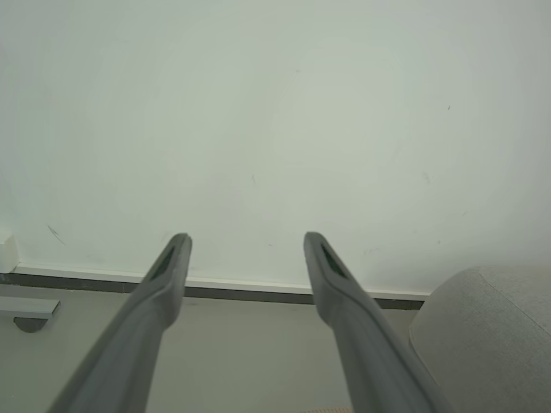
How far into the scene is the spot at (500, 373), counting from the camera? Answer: 18.4 in
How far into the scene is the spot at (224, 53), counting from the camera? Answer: 21.3 in
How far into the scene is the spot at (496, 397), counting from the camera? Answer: 18.3 in
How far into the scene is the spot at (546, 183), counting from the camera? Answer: 32.1 in
